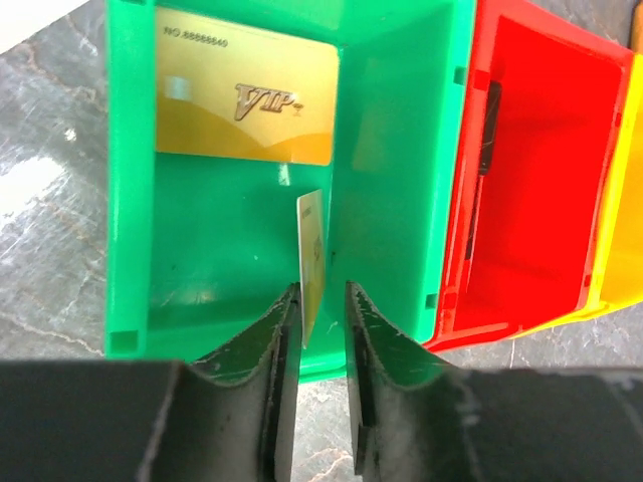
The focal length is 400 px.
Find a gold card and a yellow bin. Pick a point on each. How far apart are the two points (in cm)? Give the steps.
Gold card: at (246, 92), depth ≈ 17.4 cm
Yellow bin: at (617, 276), depth ≈ 30.9 cm
Difference across the image ≈ 28.2 cm
Depth difference = 30.9 − 17.4 = 13.5 cm
Straight-line distance = √(difference across the image² + depth difference²) = √(28.2² + 13.5²) = 31.3 cm
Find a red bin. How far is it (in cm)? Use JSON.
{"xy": [548, 84], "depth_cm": 22.1}
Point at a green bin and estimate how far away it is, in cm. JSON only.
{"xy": [202, 256], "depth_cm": 18.7}
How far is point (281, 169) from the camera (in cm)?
19.8
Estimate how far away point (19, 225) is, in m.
0.153
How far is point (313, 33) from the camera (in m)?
0.182
